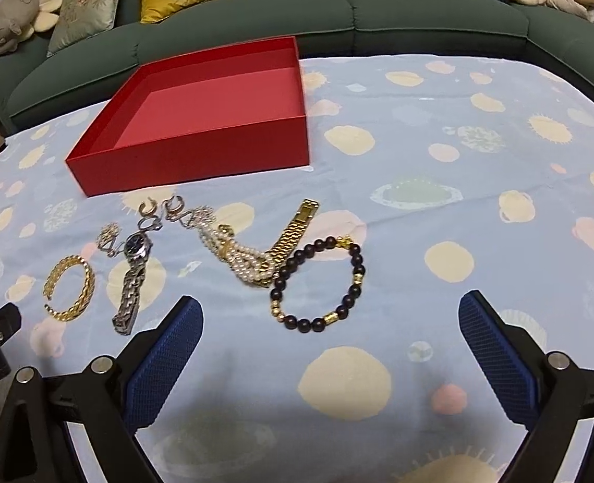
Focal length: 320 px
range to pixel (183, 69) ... 16 in.
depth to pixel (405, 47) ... 33 in.
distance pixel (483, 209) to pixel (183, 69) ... 17 in.
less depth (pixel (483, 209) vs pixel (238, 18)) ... Pixel (483, 209).
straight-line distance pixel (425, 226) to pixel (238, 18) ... 36 in.
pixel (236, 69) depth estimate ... 16 in.
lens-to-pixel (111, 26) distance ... 38 in.
